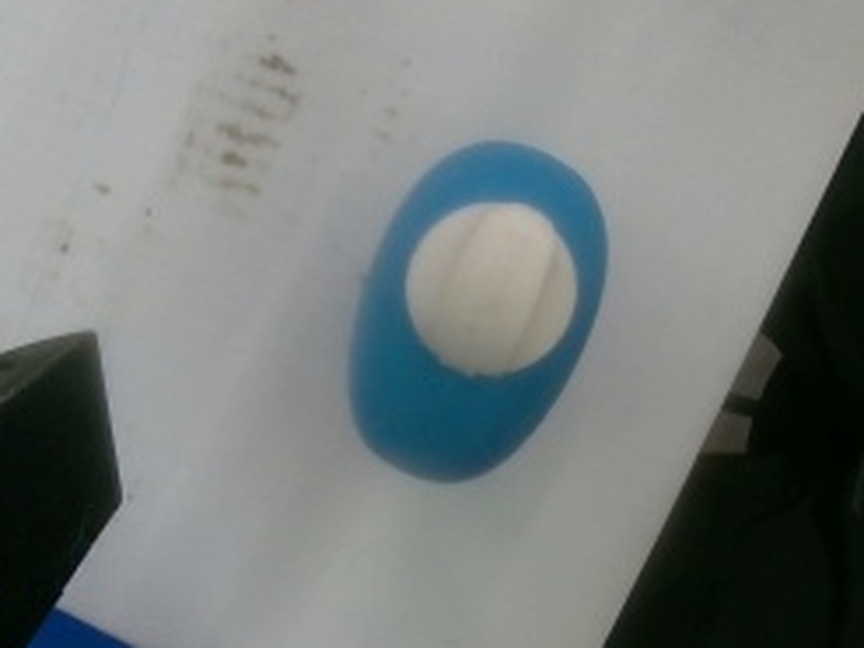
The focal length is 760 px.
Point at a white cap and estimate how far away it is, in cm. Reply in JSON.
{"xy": [491, 285], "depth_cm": 13.9}
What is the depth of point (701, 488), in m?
0.51
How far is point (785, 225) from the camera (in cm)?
32.7
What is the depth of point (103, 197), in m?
0.34
